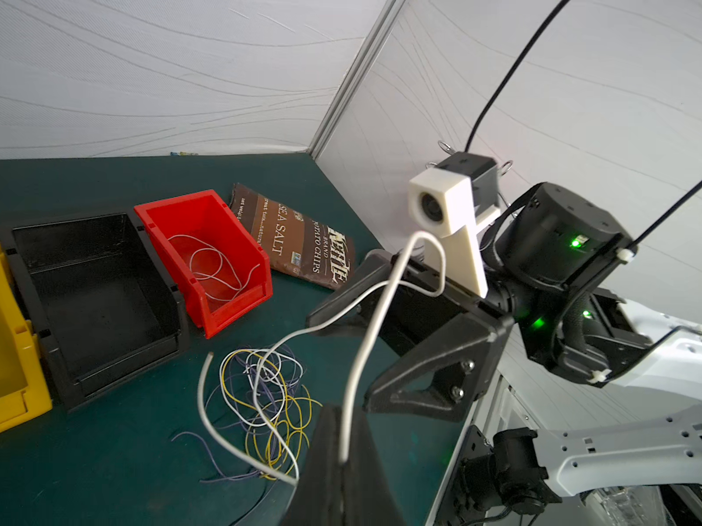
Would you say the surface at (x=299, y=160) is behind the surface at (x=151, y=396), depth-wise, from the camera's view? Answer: Yes
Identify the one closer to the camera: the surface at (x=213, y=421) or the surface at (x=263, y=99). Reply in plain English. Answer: The surface at (x=213, y=421) is the nearer one.
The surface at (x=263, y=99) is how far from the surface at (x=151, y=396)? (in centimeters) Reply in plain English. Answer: 56.6 cm
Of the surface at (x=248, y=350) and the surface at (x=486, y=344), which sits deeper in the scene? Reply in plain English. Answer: The surface at (x=248, y=350), it's more distant.
